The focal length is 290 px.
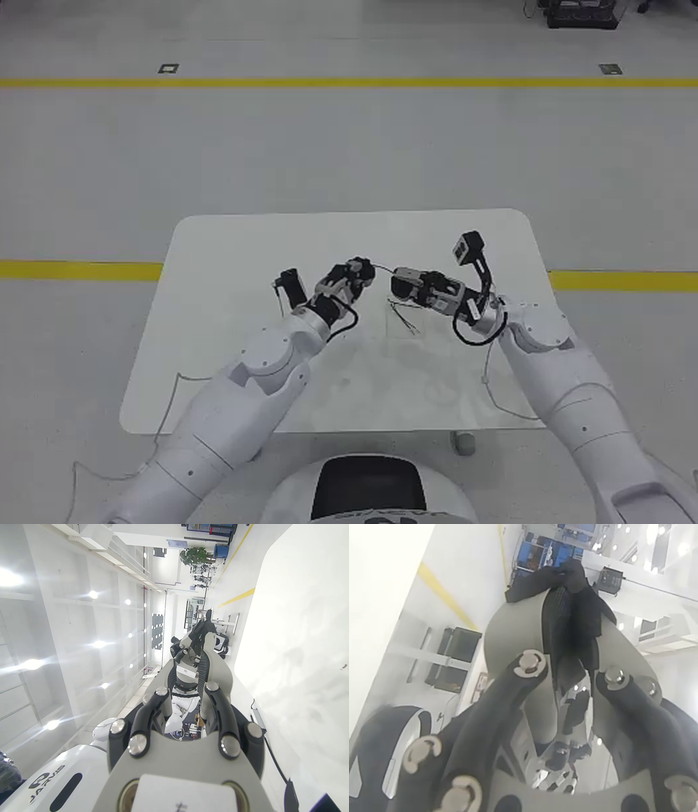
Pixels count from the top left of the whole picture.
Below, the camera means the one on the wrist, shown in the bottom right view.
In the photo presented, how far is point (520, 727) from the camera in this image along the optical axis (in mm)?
96

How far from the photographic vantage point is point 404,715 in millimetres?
2432

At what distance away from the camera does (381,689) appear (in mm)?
2292

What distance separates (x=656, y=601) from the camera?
5700 millimetres

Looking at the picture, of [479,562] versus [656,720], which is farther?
[479,562]

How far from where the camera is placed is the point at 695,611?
17.719 feet

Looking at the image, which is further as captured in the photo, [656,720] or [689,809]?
[656,720]

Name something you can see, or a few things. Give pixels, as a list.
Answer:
- zip tie (563, 587)

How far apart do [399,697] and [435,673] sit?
1.527 feet

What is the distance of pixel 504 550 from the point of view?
445.2 cm

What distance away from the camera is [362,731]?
2323mm

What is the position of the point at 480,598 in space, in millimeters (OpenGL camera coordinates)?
(-558, 977, -4068)

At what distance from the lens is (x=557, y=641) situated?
0.392 feet

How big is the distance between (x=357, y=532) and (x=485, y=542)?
324.2 cm

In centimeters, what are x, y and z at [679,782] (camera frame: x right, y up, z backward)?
(3.3, -2.3, -6.3)

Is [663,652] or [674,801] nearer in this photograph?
[674,801]

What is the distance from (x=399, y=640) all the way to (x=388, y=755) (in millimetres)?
725

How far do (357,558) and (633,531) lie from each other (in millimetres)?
6824
